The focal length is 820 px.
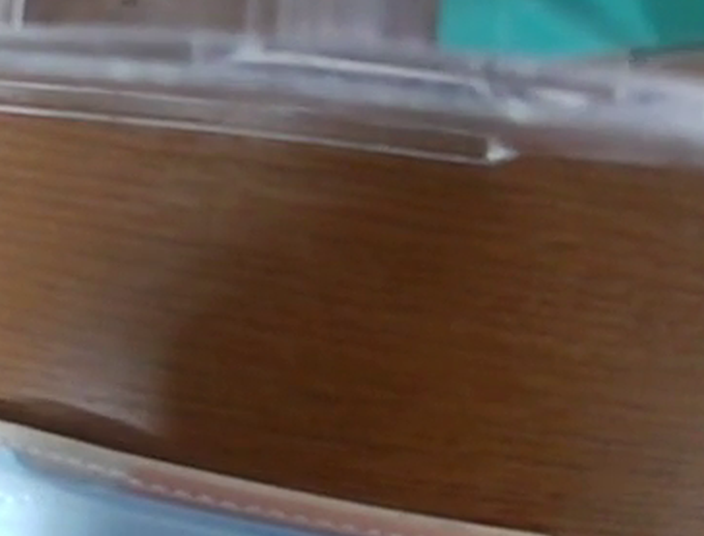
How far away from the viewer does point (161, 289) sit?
100mm

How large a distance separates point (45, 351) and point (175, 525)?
29 mm

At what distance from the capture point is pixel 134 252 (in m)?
0.100

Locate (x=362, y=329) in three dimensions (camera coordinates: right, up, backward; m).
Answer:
(0.001, -0.007, -0.098)

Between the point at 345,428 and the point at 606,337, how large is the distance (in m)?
0.034

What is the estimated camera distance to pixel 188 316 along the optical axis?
10.0 cm

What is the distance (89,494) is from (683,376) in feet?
0.255

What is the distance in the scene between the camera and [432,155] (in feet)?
0.310

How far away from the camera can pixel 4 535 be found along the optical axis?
10.3 cm

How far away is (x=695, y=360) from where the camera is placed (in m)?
0.095

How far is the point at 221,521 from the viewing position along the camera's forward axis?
3.97 inches

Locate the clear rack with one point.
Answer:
(130,78)

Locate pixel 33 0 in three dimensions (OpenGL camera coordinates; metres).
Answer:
(-0.040, 0.034, -0.095)

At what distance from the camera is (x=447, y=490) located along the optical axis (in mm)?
101
